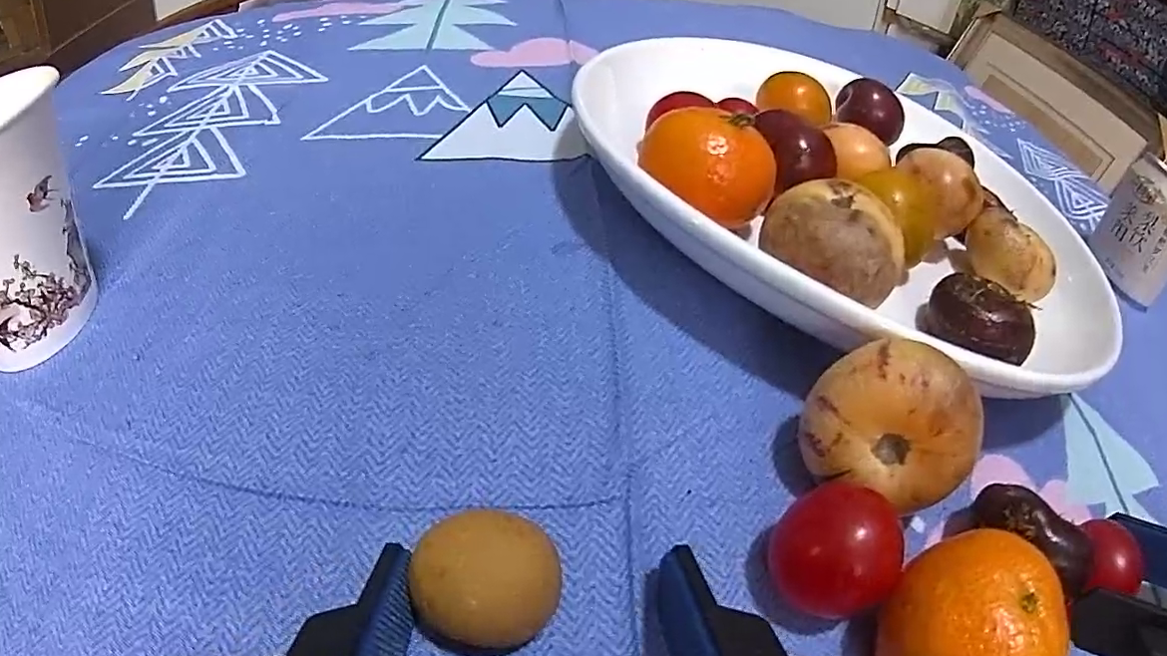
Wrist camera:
Turn this photo 90° to the right: does the speckled tan fruit at pixel (x=486, y=570) end up below or above the small round tan fruit at pixel (x=891, y=417)?
=> Above
Scanning the image like a line of English text, which would you come to first, the glossy red tomato at pixel (x=835, y=556) or the speckled tan fruit at pixel (x=486, y=570)?
=> The speckled tan fruit
